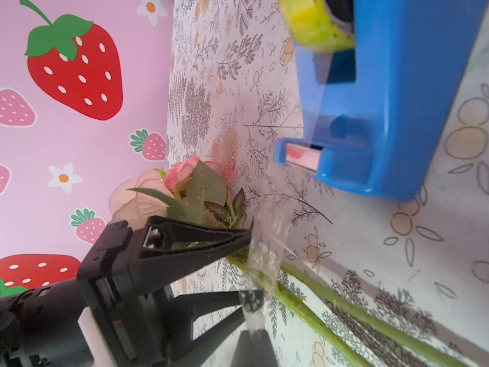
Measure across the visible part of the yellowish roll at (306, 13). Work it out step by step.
Real size ≈ 1.5 cm
Opposite edges: (287, 25), (325, 3)
Size in pixels = √((325 - 287)² + (25 - 3)²) = 44 px
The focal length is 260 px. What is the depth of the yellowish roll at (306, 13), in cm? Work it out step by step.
Depth = focal length · real size / size in pixels = 260 · 1.5 / 44 = 8.9 cm
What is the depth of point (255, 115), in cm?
23.1
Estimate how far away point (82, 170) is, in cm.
60.1
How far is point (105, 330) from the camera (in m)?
0.138
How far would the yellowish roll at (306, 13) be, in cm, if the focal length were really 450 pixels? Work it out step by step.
Depth = focal length · real size / size in pixels = 450 · 1.5 / 44 = 15.3 cm
